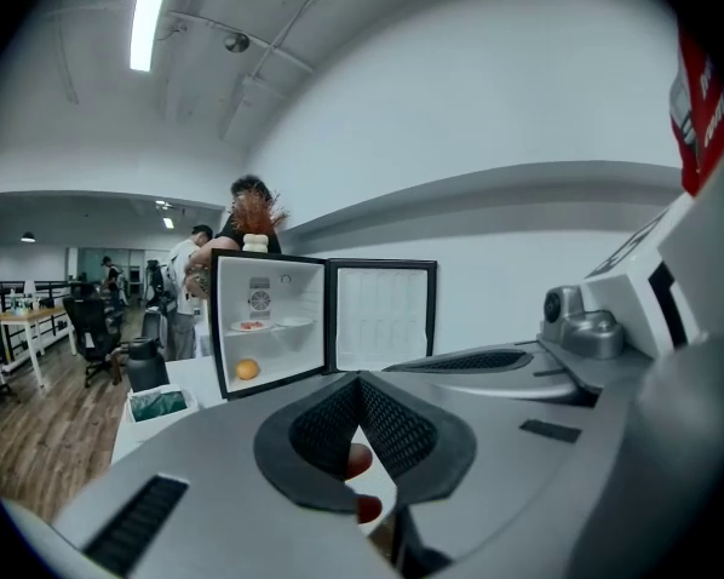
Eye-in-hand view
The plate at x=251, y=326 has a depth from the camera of 0.591m.
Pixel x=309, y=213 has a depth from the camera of 0.974m.
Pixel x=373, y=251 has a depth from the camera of 0.877m.
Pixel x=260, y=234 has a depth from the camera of 0.631m.
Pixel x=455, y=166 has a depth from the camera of 0.472m.
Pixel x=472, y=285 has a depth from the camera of 0.595m.
